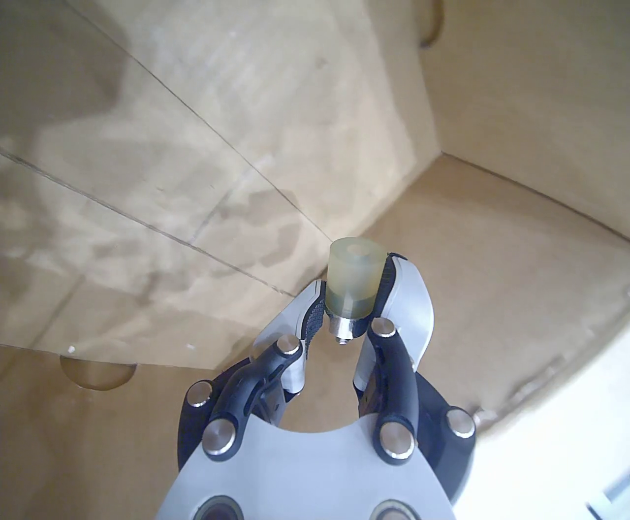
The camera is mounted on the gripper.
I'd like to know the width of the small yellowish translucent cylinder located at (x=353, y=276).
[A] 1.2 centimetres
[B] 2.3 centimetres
[B]
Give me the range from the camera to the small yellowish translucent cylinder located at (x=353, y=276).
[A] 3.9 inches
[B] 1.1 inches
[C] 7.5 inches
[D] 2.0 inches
[A]
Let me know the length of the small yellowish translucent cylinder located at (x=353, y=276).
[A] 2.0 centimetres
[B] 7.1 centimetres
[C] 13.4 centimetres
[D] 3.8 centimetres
[D]
